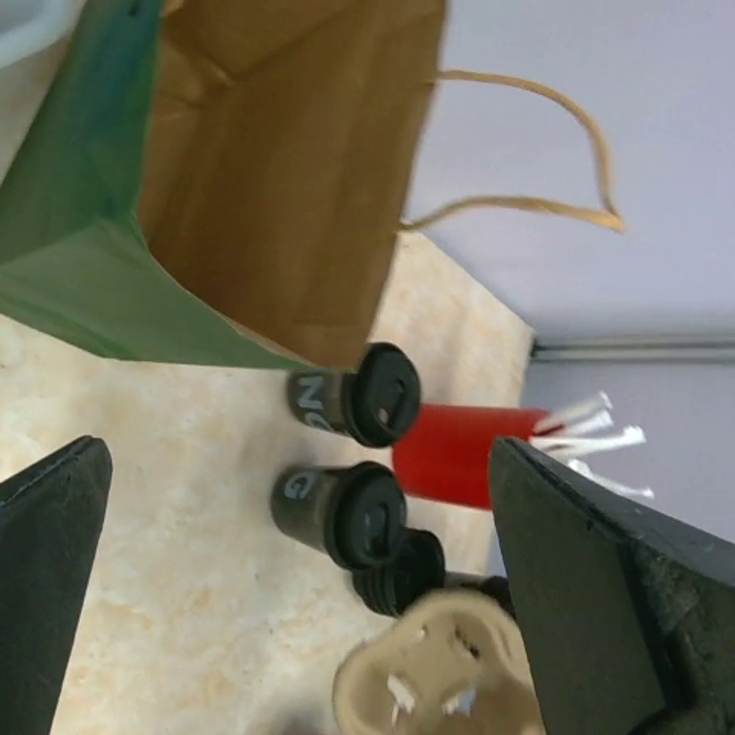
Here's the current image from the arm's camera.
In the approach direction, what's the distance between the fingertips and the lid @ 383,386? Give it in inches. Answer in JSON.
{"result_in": 10.0}

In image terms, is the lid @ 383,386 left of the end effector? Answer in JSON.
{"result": false}

